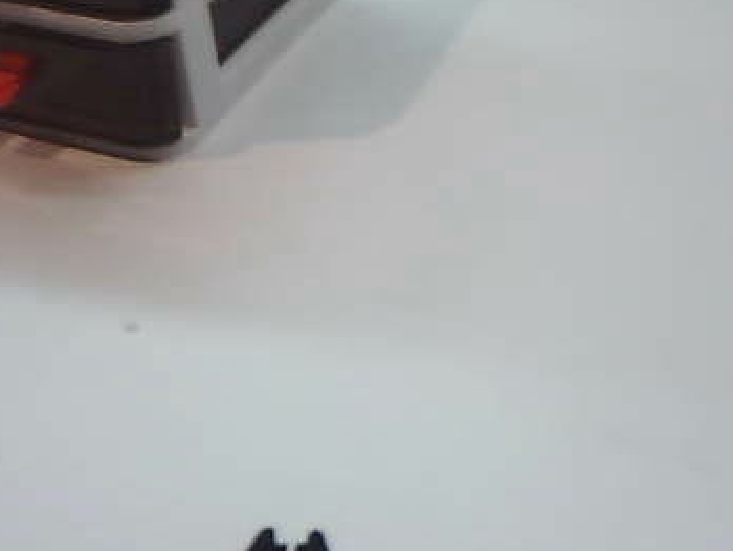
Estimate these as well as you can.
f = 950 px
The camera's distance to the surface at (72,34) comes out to 33.5 centimeters.
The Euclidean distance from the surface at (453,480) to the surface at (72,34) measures 20.5 centimeters.
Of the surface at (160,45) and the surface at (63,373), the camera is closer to the surface at (63,373).
